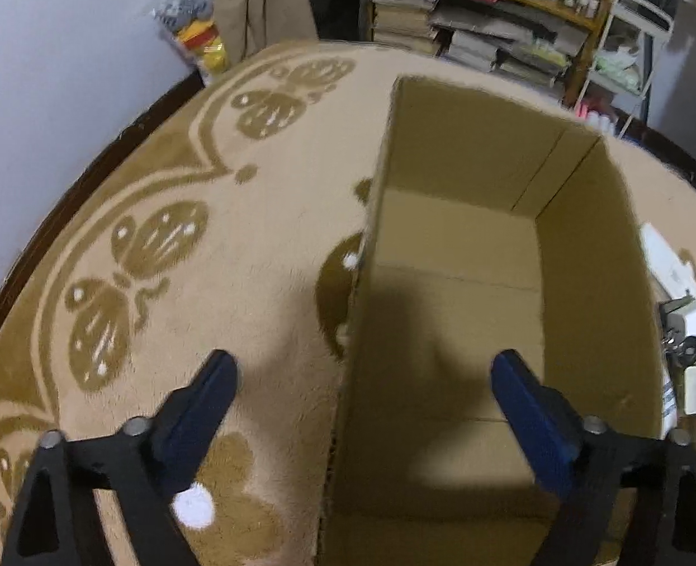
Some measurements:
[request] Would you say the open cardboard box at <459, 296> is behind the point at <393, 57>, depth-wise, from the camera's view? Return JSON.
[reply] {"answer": false}
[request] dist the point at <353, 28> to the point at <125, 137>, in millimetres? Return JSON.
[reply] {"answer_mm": 836}
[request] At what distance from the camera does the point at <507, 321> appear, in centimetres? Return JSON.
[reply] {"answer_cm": 22.6}
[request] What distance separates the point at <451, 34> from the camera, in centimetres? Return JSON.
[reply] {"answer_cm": 80.4}
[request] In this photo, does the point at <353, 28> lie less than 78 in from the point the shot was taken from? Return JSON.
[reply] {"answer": true}
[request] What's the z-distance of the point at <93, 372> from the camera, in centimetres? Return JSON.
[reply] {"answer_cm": 22.0}
